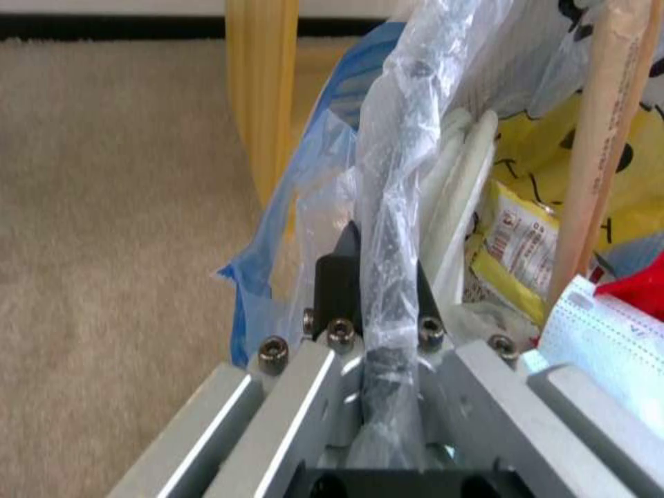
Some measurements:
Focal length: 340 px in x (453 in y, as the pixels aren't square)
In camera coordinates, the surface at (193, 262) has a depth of 572 mm.
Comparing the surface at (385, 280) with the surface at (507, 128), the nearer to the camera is the surface at (385, 280).
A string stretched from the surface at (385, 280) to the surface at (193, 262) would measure 533 mm.
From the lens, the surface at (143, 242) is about 574 mm away.
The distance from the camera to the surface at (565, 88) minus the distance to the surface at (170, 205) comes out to -469 mm.
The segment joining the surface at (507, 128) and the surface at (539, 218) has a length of 43 mm.
